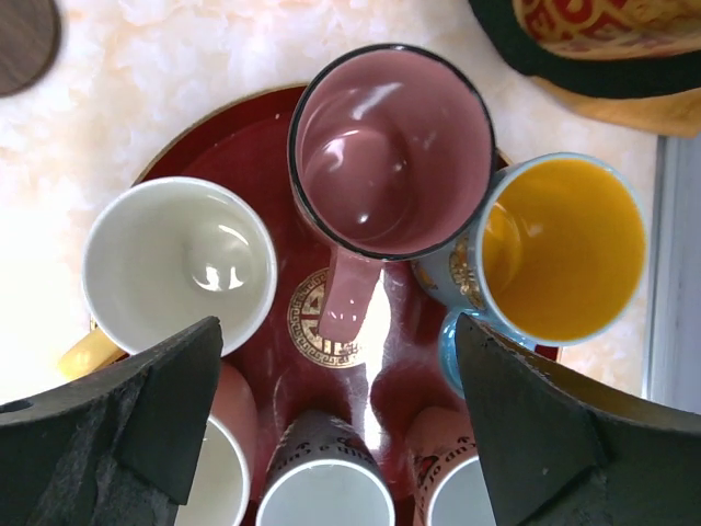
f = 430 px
The horizontal direction the tall pink cup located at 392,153 must move in the image to reach the wooden coaster located at 30,22 is left.
The side of the image the wooden coaster located at 30,22 must move toward to reach the red tray located at 378,384 is the right.
